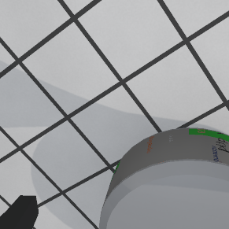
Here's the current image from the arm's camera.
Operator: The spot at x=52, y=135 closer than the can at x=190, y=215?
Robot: No
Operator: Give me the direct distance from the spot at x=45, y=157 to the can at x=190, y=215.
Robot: 85 mm
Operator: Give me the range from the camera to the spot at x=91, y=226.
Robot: 199 mm
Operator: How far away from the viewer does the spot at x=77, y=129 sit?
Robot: 169 mm
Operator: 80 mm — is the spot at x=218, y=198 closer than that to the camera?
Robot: No
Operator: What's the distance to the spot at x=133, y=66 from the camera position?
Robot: 148 mm
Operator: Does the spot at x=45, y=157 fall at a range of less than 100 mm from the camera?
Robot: No
